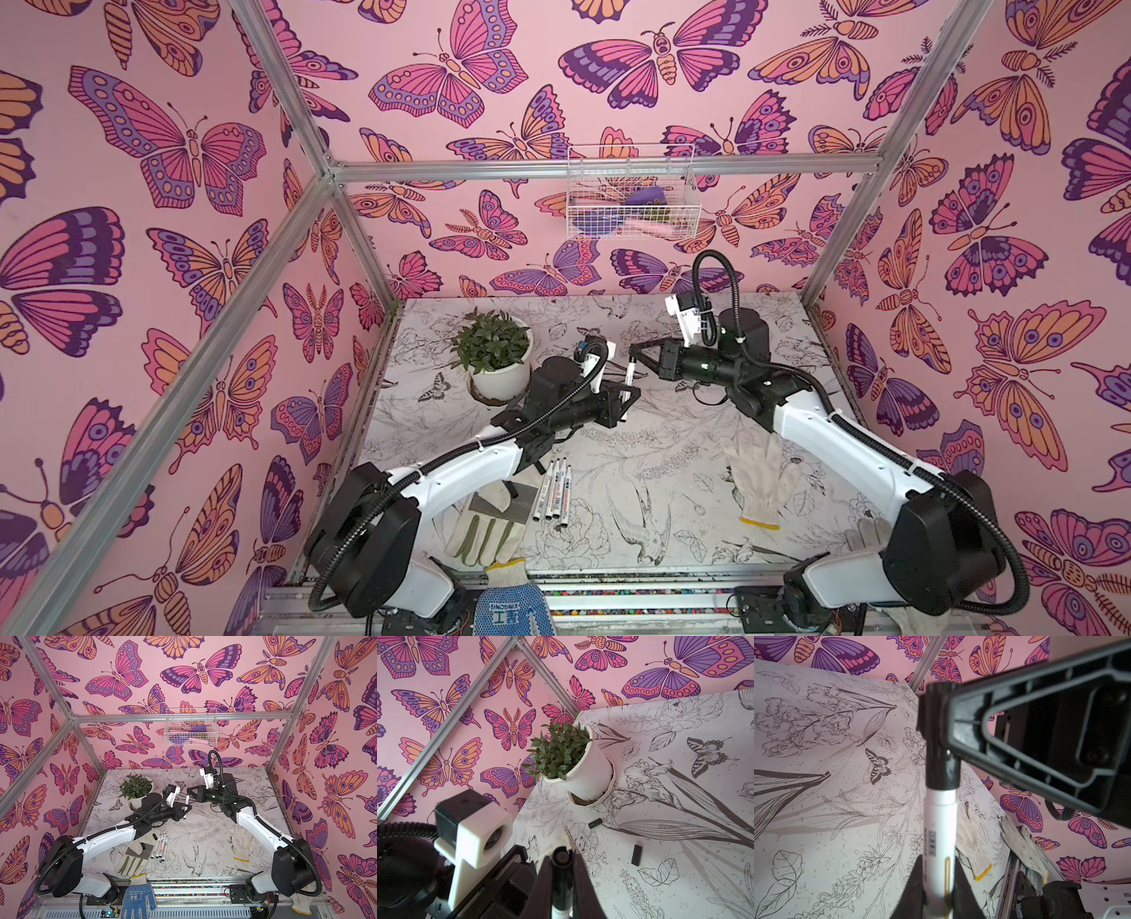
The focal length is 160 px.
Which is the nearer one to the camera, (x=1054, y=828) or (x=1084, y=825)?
(x=1084, y=825)

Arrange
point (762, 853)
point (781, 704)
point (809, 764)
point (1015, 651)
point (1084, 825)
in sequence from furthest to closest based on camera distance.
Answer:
point (1084, 825), point (1015, 651), point (781, 704), point (809, 764), point (762, 853)

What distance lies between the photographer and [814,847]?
0.224 meters

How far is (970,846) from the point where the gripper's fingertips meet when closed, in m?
0.342

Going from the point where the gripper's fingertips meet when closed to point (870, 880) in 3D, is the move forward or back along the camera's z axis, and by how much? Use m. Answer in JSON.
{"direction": "forward", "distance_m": 0.153}

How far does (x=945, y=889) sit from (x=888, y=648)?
0.639 meters

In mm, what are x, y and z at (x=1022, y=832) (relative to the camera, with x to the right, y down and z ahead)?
(302, 196, 618)

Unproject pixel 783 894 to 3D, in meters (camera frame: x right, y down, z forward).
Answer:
(-0.191, 0.131, 0.186)

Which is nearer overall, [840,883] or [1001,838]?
[840,883]

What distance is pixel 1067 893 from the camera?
12.93 inches

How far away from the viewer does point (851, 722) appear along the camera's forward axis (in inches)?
14.91

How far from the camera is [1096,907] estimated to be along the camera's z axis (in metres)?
0.294

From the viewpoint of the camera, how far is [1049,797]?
0.068 m

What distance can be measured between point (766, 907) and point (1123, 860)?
864mm

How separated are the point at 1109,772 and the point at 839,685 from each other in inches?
21.34

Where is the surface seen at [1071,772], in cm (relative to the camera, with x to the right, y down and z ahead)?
(5.7, -0.2, 7.2)

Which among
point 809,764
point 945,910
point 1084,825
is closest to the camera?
point 945,910

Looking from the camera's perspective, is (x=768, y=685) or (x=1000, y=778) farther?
(x=768, y=685)

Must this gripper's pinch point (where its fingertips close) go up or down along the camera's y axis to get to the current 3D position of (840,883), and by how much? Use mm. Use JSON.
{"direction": "down", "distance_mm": 92}

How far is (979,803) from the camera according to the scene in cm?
55.0

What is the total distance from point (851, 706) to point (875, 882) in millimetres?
384

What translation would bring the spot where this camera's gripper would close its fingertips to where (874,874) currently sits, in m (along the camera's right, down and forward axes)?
(-0.106, 0.097, 0.160)

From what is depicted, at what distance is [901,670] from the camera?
608 mm

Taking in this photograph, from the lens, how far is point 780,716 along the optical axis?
0.920 ft

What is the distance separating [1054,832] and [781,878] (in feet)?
2.463

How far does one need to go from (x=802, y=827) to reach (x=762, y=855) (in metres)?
0.046

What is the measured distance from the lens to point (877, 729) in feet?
1.383
